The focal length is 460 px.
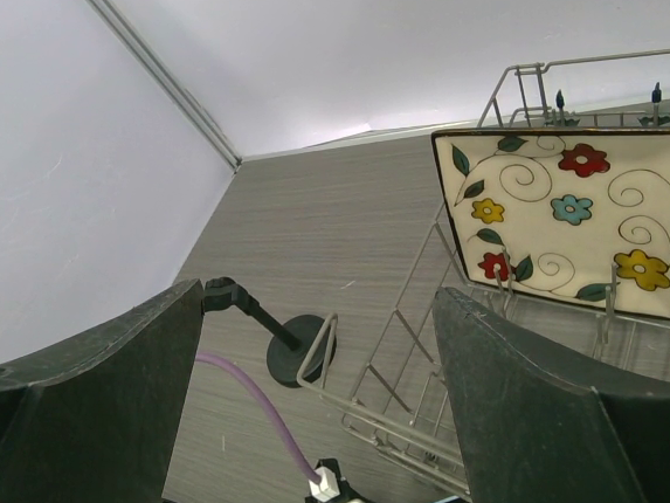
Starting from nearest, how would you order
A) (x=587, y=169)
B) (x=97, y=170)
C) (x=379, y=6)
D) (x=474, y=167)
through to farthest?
(x=587, y=169)
(x=474, y=167)
(x=379, y=6)
(x=97, y=170)

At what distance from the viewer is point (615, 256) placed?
0.43 metres

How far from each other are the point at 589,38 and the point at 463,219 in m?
0.39

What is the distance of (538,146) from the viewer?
385 mm

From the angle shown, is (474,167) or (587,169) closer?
(587,169)

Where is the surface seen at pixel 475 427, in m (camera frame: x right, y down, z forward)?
(0.034, 0.043, 0.112)

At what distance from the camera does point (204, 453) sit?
652 mm

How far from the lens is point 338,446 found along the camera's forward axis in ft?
1.86

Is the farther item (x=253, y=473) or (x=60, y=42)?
(x=60, y=42)

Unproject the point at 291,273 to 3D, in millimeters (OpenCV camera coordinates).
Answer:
(-75, 37, 791)

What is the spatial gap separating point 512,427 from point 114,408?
3.08 inches

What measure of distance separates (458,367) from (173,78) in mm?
1040

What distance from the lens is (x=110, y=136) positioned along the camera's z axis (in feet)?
2.94

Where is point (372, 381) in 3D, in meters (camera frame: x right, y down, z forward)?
(0.048, 0.169, 0.597)

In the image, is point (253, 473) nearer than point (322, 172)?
Yes

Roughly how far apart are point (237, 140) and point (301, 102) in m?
0.24

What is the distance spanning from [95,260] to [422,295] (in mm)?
635

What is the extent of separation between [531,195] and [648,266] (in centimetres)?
11.8

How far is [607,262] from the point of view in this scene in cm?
43.6

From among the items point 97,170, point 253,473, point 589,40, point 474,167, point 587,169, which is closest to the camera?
point 587,169

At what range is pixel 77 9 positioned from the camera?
2.736 ft

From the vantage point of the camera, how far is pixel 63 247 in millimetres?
829

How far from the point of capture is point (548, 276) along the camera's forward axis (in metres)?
0.49
